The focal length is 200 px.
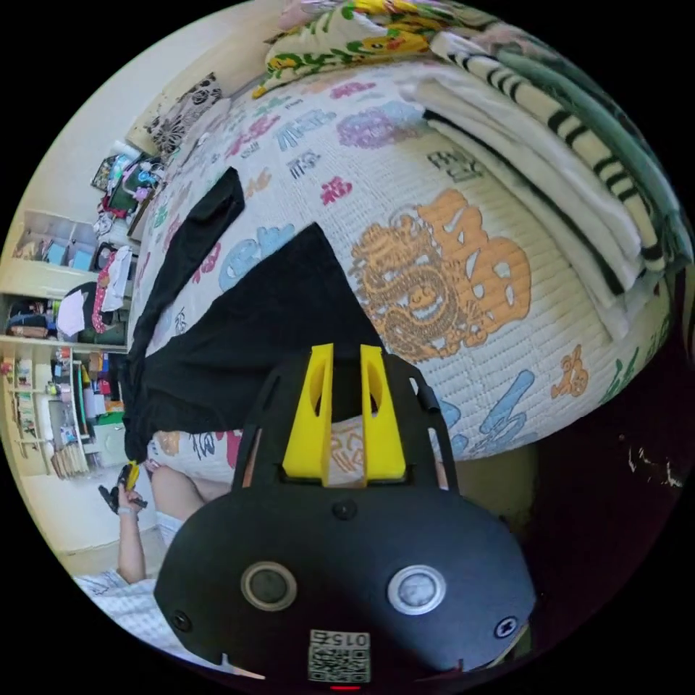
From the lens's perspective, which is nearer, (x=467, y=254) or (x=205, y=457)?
(x=467, y=254)

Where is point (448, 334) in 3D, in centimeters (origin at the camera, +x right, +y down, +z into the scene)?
(9.1, -1.6, 17.4)

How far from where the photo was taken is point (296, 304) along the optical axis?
234 millimetres

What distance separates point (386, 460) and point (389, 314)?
5.99 inches

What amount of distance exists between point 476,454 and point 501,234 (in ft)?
0.774

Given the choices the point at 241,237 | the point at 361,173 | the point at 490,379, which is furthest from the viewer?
the point at 241,237

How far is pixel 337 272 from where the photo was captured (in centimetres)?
21.5

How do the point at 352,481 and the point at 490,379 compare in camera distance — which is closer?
the point at 490,379

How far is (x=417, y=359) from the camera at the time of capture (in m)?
0.184

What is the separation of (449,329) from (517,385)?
88 millimetres

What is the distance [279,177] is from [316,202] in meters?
0.123

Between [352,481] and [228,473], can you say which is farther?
[228,473]

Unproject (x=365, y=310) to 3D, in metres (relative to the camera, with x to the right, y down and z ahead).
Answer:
(0.015, -0.042, 0.202)

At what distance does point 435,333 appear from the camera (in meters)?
0.178

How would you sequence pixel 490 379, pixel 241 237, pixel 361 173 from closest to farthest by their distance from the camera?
1. pixel 490 379
2. pixel 361 173
3. pixel 241 237

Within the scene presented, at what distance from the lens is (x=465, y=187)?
0.542 ft

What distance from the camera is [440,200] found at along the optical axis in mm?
175

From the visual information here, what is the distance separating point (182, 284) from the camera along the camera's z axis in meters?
0.338

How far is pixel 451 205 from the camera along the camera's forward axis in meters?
0.171

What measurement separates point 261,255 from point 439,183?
25.1cm

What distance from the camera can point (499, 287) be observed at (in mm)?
157

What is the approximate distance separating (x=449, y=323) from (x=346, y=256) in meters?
0.129

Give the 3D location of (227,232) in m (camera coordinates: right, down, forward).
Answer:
(-0.222, -0.217, 0.292)
